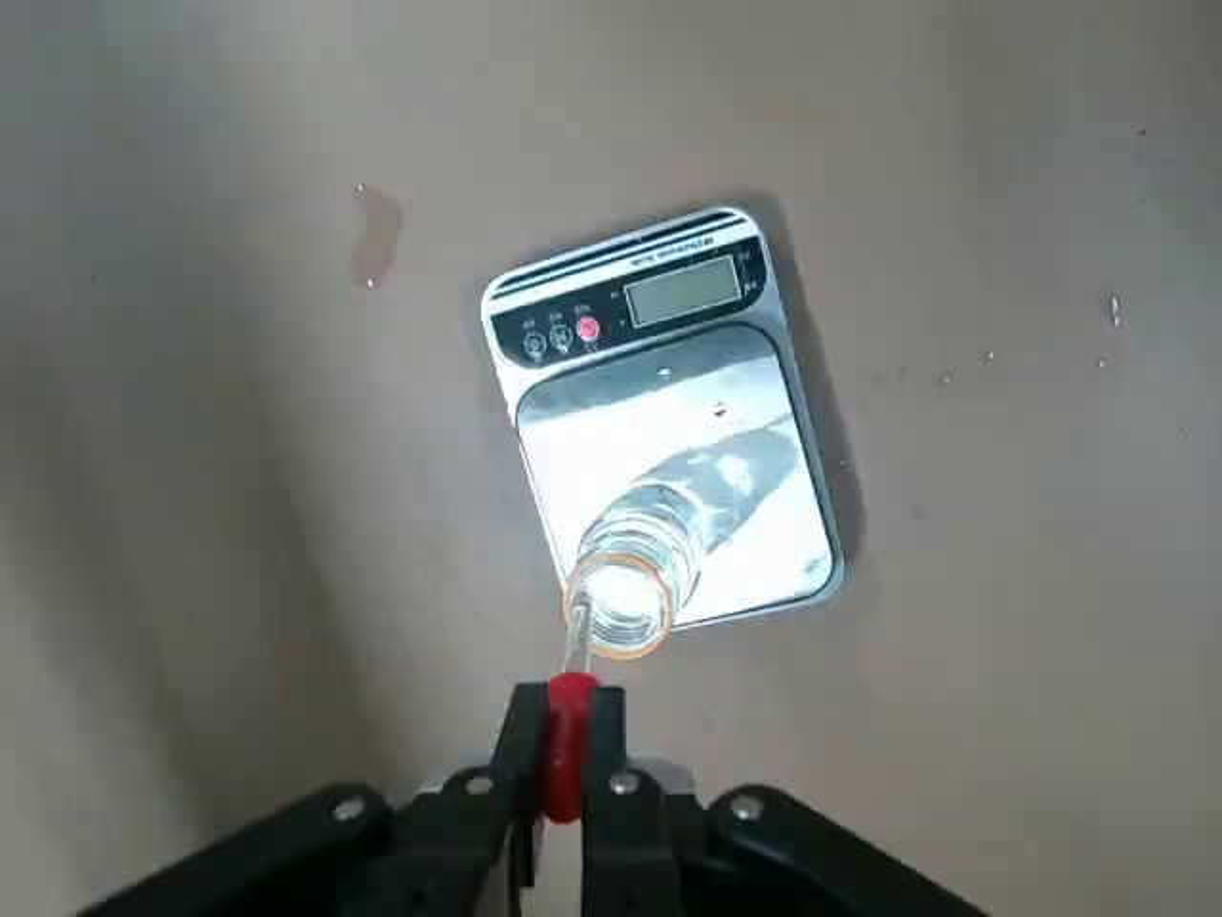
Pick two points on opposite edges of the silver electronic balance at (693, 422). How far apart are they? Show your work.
True span ≈ 14.1 cm
Opposite edges: (528, 468), (802, 393)
Span in the image = √((802 − 528)² + (468 − 393)²) = 284 px
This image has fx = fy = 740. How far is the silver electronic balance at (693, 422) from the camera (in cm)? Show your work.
Distance = focal length × true span / span in the image = 740 × 14.1 / 284 = 36.7 cm
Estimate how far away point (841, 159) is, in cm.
35.3
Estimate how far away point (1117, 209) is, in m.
0.34
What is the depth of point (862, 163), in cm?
35.2
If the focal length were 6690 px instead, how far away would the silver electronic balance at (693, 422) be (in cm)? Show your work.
Distance = focal length × true span / span in the image = 6690 × 14.1 / 284 = 332.1 cm
